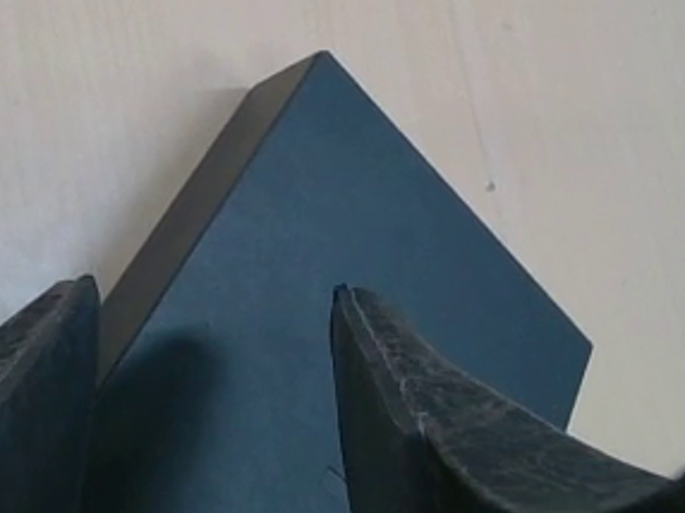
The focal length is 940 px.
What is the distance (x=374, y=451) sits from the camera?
107mm

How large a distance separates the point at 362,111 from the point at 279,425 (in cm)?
6.6

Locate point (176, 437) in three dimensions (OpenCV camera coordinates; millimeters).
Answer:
(-27, 29, 151)

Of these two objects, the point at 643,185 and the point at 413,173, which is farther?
the point at 643,185

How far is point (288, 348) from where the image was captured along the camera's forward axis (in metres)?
0.168

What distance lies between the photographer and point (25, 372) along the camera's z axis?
10.2cm

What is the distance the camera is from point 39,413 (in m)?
0.108

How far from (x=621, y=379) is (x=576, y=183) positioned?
0.187 ft

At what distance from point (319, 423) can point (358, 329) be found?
0.170ft

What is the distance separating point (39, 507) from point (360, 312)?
1.87 inches

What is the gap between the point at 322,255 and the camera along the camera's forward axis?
17.7 centimetres

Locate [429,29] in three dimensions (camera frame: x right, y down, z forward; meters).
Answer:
(0.023, -0.060, 0.249)

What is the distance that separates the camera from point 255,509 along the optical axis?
158mm

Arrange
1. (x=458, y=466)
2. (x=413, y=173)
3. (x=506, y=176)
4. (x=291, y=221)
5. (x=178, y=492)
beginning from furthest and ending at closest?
1. (x=506, y=176)
2. (x=413, y=173)
3. (x=291, y=221)
4. (x=178, y=492)
5. (x=458, y=466)

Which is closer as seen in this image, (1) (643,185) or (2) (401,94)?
(2) (401,94)

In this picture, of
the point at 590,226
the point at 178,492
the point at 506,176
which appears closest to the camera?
the point at 178,492

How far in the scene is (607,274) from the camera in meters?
0.280

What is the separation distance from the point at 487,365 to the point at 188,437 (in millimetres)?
75

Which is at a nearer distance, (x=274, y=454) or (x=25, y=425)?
(x=25, y=425)

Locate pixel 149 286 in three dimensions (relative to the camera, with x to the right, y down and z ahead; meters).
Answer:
(-0.034, 0.005, 0.161)

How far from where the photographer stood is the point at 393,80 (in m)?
0.236

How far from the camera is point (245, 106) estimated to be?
196mm

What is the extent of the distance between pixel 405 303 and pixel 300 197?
3.2cm
